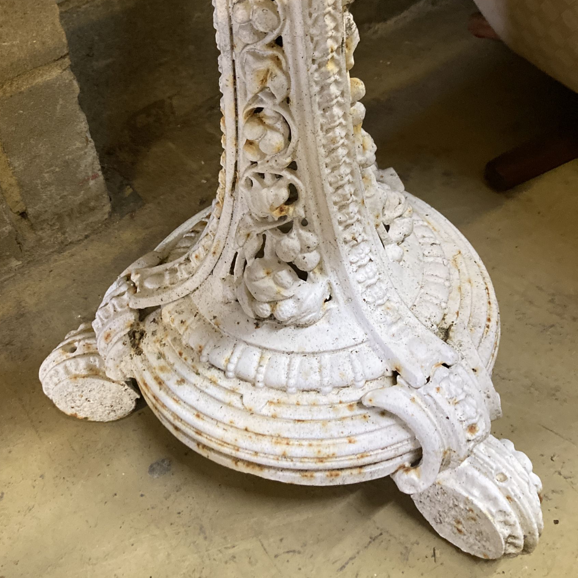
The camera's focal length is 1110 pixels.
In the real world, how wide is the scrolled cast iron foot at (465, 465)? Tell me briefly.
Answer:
8.8 cm, roughly.
